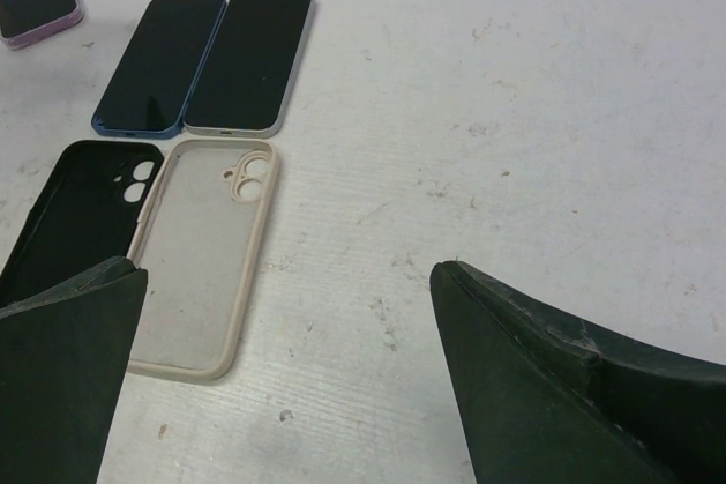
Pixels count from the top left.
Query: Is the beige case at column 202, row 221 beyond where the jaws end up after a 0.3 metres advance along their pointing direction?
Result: nope
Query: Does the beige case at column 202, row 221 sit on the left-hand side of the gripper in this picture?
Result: yep
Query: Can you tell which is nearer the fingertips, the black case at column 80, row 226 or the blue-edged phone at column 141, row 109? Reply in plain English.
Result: The black case is closer.
